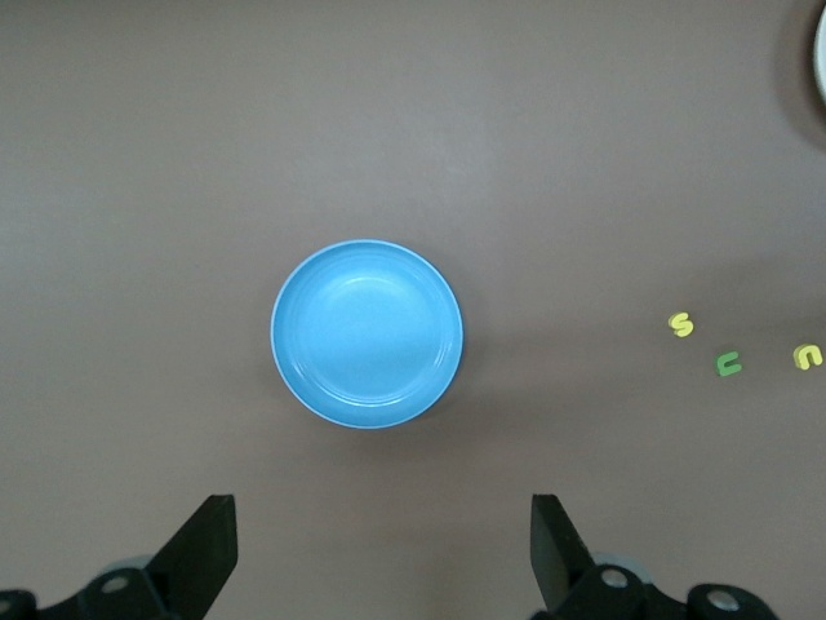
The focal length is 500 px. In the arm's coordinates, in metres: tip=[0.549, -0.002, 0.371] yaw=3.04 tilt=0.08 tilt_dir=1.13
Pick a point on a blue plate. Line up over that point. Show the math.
Blue plate: pixel (365, 332)
Where the gripper would land: (417, 316)
Error right in the picture ≈ -0.055 m
Error up in the picture ≈ -0.017 m
Picture right, in the arm's axes = (cos(yaw), sin(yaw)) = (cos(3.04), sin(3.04)) = (-0.995, 0.101)
Picture up, in the arm's axes = (-sin(yaw), cos(yaw)) = (-0.101, -0.995)
Move = error right × picture right + error up × picture up = -0.055 × (-0.995, 0.101) + (-0.017) × (-0.101, -0.995) = (0.056, 0.011) m
New position = tip + move = (0.549, -0.002) + (0.056, 0.011) = (0.605, 0.009) m
Distance to move = √(0.056² + 0.011²) = 0.057 m
Lined up already (within 0.02 m)? 0.057 ≥ 0.02, so no
